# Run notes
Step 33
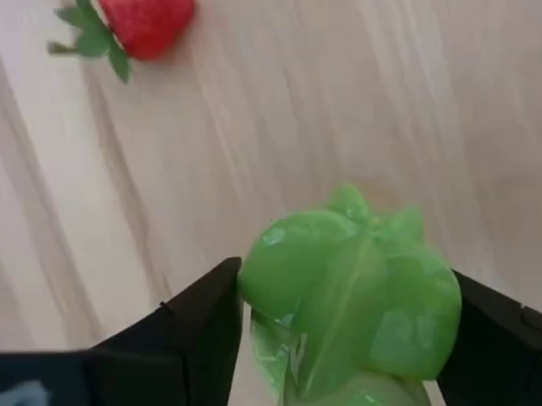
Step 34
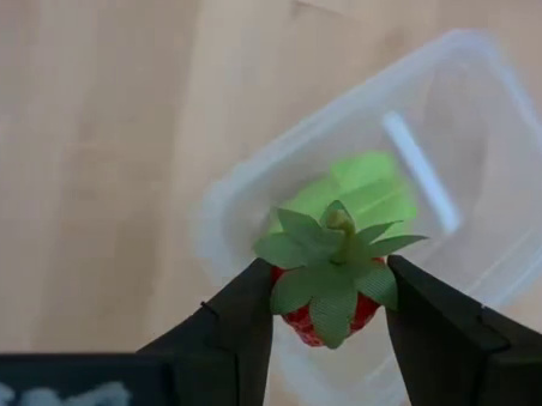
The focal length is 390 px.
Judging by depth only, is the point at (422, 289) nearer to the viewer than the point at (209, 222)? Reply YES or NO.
YES

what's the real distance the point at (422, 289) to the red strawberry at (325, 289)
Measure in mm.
I get 22 mm.

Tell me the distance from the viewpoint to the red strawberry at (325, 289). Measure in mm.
About 92 mm from the camera.

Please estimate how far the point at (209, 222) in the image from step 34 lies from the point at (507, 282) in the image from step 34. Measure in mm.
About 193 mm, straight-line.

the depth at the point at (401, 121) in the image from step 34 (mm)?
It's 230 mm away.

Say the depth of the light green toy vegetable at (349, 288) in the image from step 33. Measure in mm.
That's 76 mm.

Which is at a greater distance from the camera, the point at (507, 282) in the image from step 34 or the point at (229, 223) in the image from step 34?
I'd go with the point at (507, 282) in the image from step 34.

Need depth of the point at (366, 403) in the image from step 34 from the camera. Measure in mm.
I'd say 214 mm.

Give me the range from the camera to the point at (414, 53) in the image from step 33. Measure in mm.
Somewhere near 140 mm.

